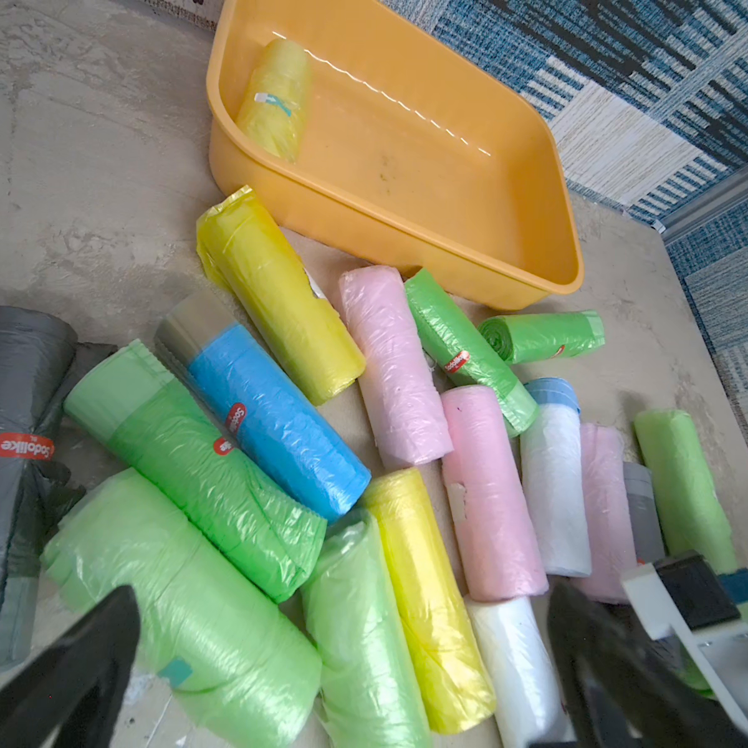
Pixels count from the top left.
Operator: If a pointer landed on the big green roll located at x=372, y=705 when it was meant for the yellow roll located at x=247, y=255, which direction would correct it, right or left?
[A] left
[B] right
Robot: A
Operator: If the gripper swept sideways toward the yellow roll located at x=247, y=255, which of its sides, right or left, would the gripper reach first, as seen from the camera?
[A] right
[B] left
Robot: A
